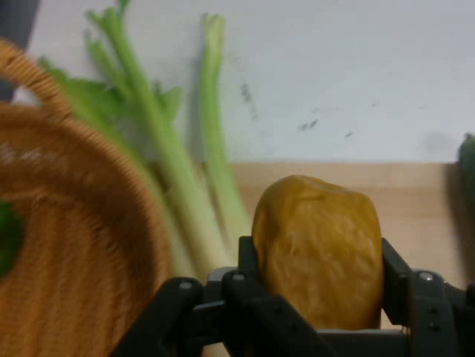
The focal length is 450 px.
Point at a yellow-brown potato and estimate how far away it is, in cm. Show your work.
Position in the image: (318, 249)
Edges: (257, 252), (381, 252)
Span in the image = 381 - 257 = 124 px
True span: about 4.2 cm
Depth = focal length * true span / span in the image = 450 * 4.2 / 124 = 15.2 cm
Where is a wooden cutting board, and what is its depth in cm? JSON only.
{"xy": [415, 194], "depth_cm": 33.1}
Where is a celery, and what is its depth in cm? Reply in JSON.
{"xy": [178, 178], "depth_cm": 31.3}
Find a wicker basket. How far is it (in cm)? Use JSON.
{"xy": [81, 245], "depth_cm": 33.1}
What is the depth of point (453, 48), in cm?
39.3
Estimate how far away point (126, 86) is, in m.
0.378
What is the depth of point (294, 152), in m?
0.365
